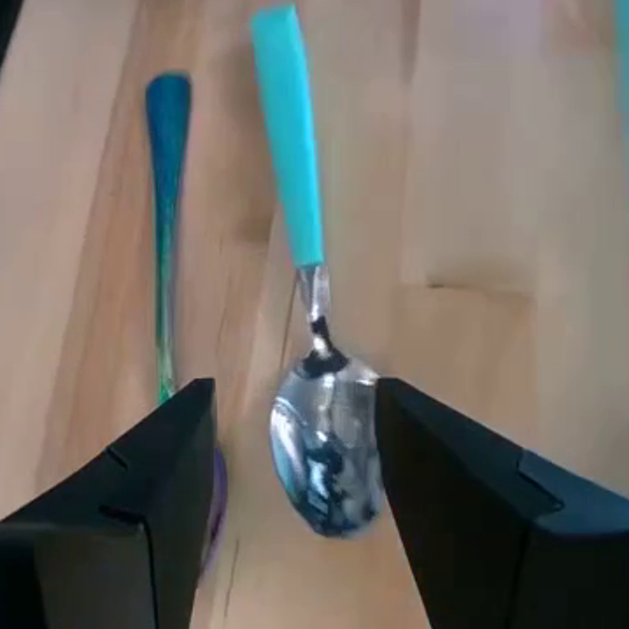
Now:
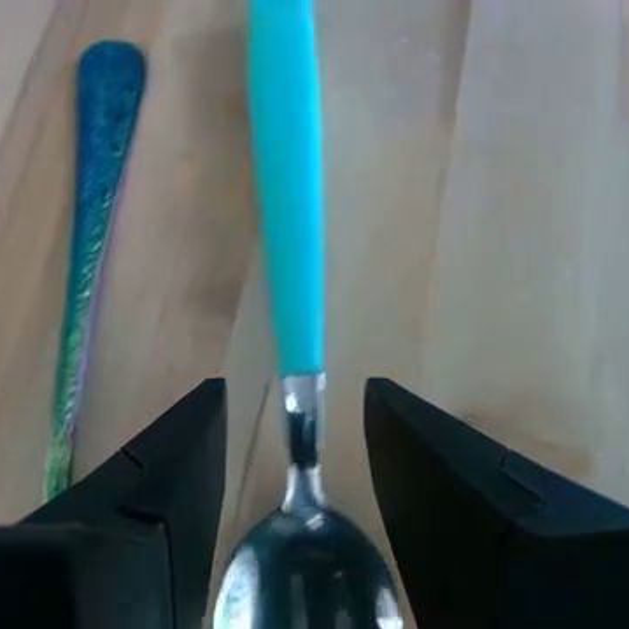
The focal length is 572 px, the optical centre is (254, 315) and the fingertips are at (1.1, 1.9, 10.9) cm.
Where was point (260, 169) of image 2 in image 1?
[271, 137]
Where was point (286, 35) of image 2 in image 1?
[279, 51]
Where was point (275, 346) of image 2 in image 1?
[291, 254]
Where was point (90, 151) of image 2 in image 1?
[160, 151]
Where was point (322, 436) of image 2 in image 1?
[331, 307]
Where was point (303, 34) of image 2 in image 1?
[291, 48]
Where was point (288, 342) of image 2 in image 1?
[298, 251]
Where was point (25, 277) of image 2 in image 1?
[129, 240]
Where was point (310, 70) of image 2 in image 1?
[299, 72]
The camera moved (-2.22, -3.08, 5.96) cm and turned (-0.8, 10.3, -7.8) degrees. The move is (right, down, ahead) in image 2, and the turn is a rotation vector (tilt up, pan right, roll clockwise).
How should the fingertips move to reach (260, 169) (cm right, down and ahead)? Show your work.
Match in image 1: (271, 137)
Lens distortion: small
Corrected for the turn = (271, 137) rotated by (0.8, -10.3, 7.8) degrees = (193, 124)
Parallax in x = 193 - 260 = -67 px
Pixels from centre = 193 - 254 = -61 px
Depth = (focal length × move right - pixels from centre × move ahead) / parallax = (572 × (-2.22) - (-61) × 5.96) / (-67) = (-1269.84 - (-363.56)) / (-67) = -906.28 / (-67) = 13.5 cm
Right of the camera = (x - centre x) × depth / focal length = (260 - 254) × 13.5 / 572 = 0.1 cm
Down from the camera = (y - centre y) × depth / focal length = (169 - 315) × 13.5 / 572 = -3.4 cm
Offset = (right, down, depth) - fingertips = (0.1, -3.4, 13.5) - (1.1, 1.9, 10.9) = (-1.0, -5.3, 2.6) cm
Between the fingers? no
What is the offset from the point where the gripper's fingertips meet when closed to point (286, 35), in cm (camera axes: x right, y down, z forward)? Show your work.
Match in image 1: (279, 51)
Lens distortion: small
Corrected for the turn = (279, 51) rotated by (0.8, -10.3, 7.8) degrees = (213, 39)
Parallax in x = 213 - 286 = -73 px
Pixels from centre = 213 - 254 = -41 px
Depth = (focal length × move right - pixels from centre × move ahead) / parallax = (572 × (-2.22) - (-41) × 5.96) / (-73) = (-1269.84 - (-244.36)) / (-73) = -1025.48 / (-73) = 14.0 cm
Right of the camera = (x - centre x) × depth / focal length = (286 - 254) × 14.0 / 572 = 0.8 cm
Down from the camera = (y - centre y) × depth / focal length = (35 - 315) × 14.0 / 572 = -6.9 cm
Offset = (right, down, depth) - fingertips = (0.8, -6.9, 14.0) - (1.1, 1.9, 10.9) = (-0.3, -8.8, 3.1) cm
Between the fingers? no
